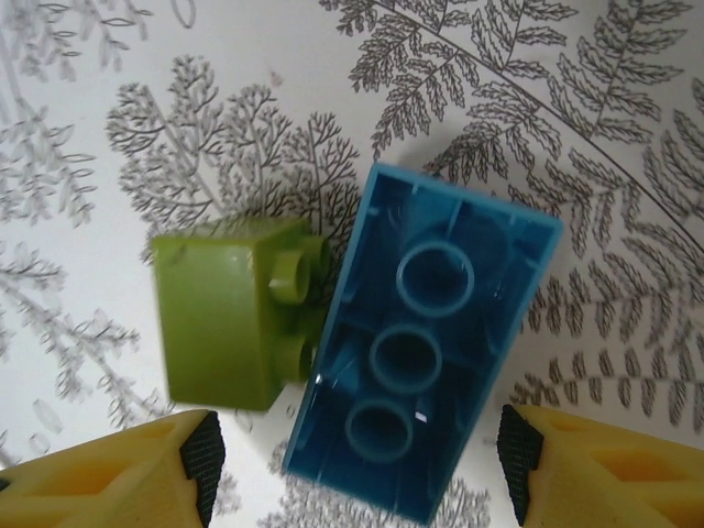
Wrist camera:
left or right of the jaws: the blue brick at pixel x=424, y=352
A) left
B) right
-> B) right
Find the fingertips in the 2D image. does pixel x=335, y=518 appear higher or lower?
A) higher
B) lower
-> B) lower
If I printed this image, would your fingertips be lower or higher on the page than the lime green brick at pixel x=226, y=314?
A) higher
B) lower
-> B) lower
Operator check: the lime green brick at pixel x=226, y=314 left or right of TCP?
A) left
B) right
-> A) left
